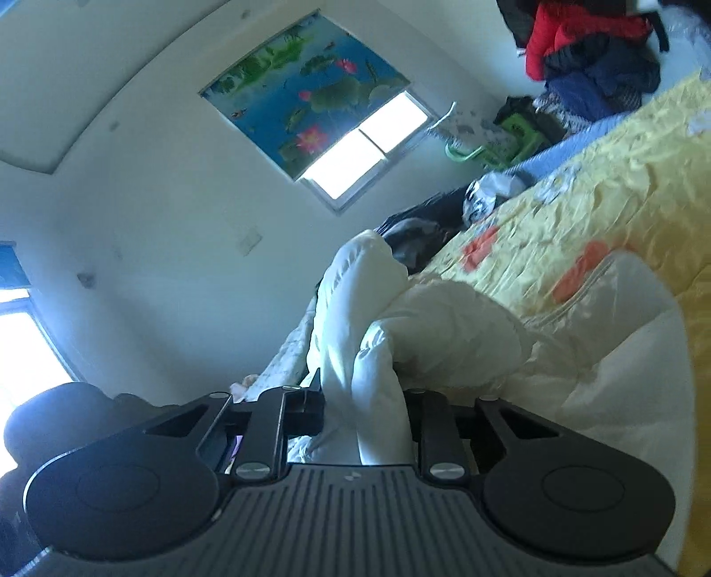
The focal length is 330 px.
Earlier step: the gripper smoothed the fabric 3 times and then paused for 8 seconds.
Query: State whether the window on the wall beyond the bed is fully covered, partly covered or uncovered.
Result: Partly covered
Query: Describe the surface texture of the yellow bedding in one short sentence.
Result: The yellow bedding has a quilted, puckered surface.
Query: Checking: how far is the yellow bed at 613,187 from my camera right now in m? Answer in a sentence.
Result: The yellow bed at 613,187 sits about 0.29 metres away.
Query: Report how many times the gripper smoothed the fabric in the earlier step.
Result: 3 times
Query: What's the distance from my viewpoint to the spot at 539,76 in m? Tell me briefly.
Result: Somewhere near 1.12 metres.
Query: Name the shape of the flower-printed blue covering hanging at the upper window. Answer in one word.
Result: Rectangular
Query: If you stretched a string from the yellow bed at 613,187 straight to the spot at 529,306, how long would it be in m? Answer in a sentence.
Result: It's about 0.19 metres.
Query: I'm trying to figure out how much farther back the spot at 377,25 is than the spot at 592,95. Any idea in m? Answer in a sentence.
Result: The gap is 1.25 metres.
